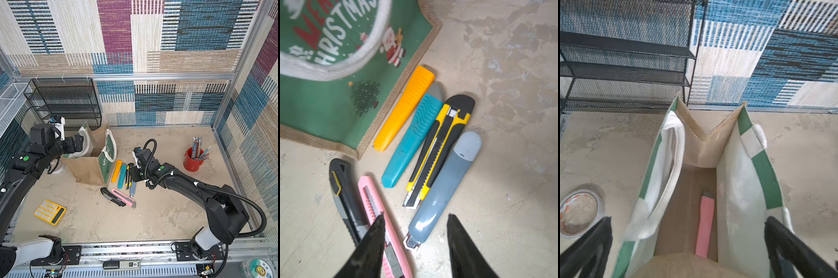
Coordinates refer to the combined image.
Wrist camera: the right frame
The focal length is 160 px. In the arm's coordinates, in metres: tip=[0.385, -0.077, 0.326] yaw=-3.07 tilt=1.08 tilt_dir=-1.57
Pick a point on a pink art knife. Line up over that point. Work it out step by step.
Pink art knife: at (705, 228)
Spot straight below the gripper: (671, 242)
Error right in the image ≈ 0.075 m
Error up in the image ≈ 0.025 m
Image right, in the arm's axes = (cos(yaw), sin(yaw)) = (cos(-3.07), sin(-3.07)) = (-0.997, -0.072)
Image up, in the arm's axes = (-sin(yaw), cos(yaw)) = (0.072, -0.997)
Move = error right × image right + error up × image up = 0.075 × (-0.997, -0.072) + 0.025 × (0.072, -0.997) = (-0.073, -0.030) m
New position = tip + move = (0.385, -0.077) + (-0.073, -0.030) = (0.312, -0.107) m
Length of the move = √((-0.073)² + (-0.030)²) = 0.079 m
Lined up to begin with (within 0.02 m)? 0.079 ≥ 0.02, so no
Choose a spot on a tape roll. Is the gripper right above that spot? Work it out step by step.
Tape roll: at (577, 212)
Spot straight below the gripper: (671, 242)
Error right in the image ≈ -0.215 m
Error up in the image ≈ 0.053 m
Image right, in the arm's axes = (cos(yaw), sin(yaw)) = (cos(-3.07), sin(-3.07)) = (-0.997, -0.072)
Image up, in the arm's axes = (-sin(yaw), cos(yaw)) = (0.072, -0.997)
Move = error right × image right + error up × image up = -0.215 × (-0.997, -0.072) + 0.053 × (0.072, -0.997) = (0.218, -0.037) m
New position = tip + move = (0.385, -0.077) + (0.218, -0.037) = (0.603, -0.114) m
Length of the move = √(0.218² + (-0.037)²) = 0.221 m
Lined up (within 0.02 m)? 0.221 ≥ 0.02, so no
